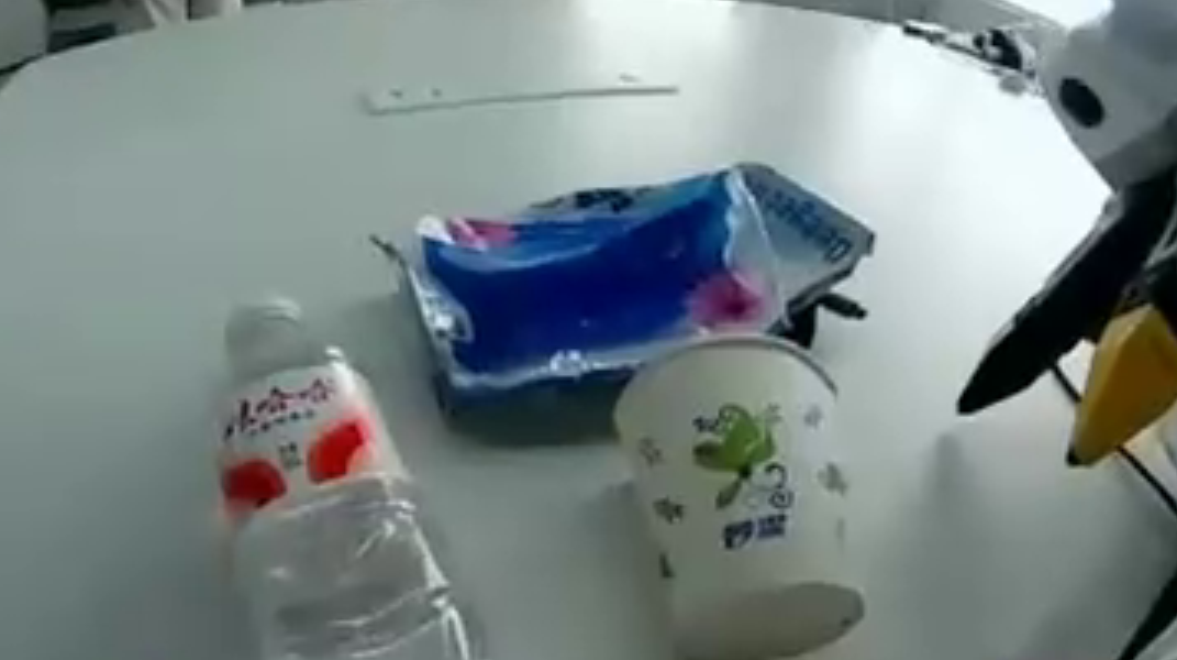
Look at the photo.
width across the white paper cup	0.058 m
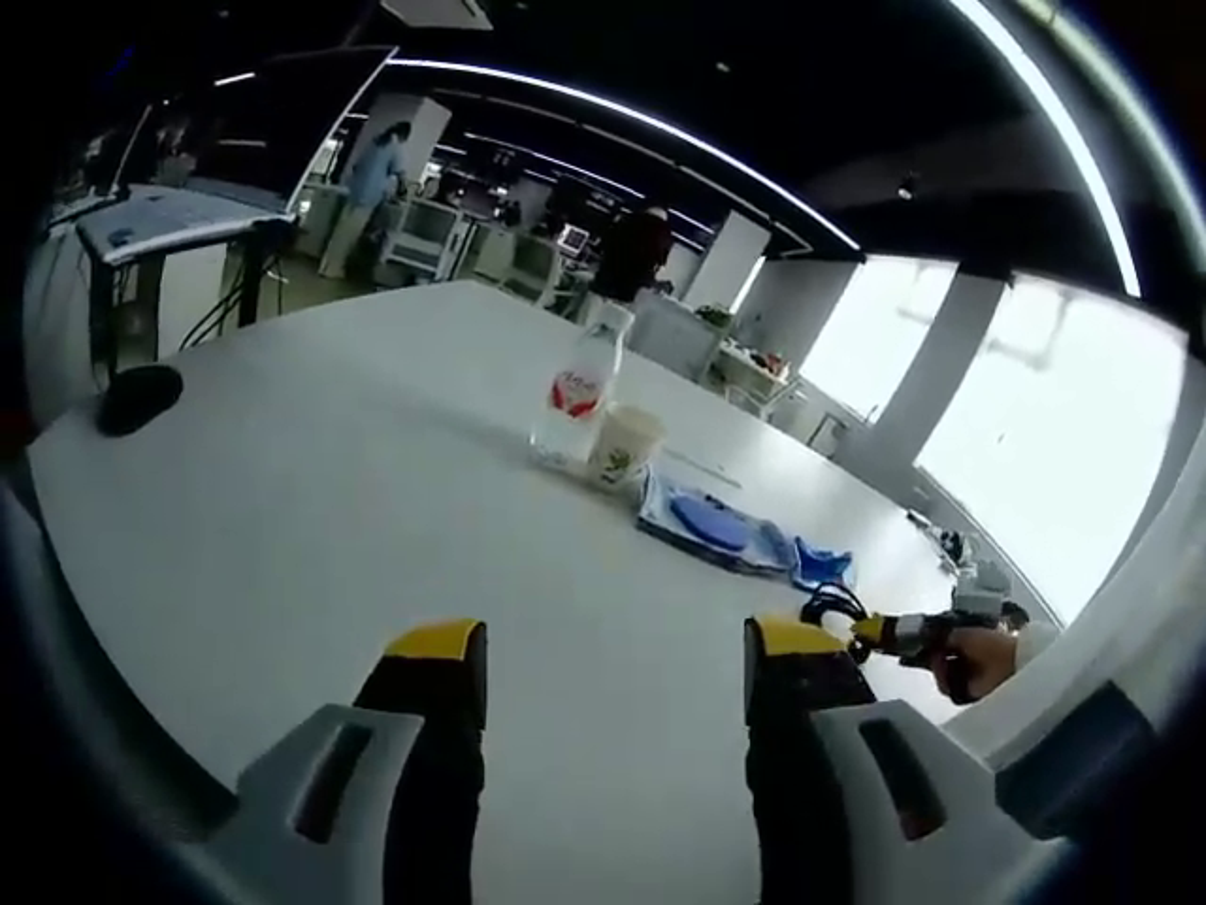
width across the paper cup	0.057 m
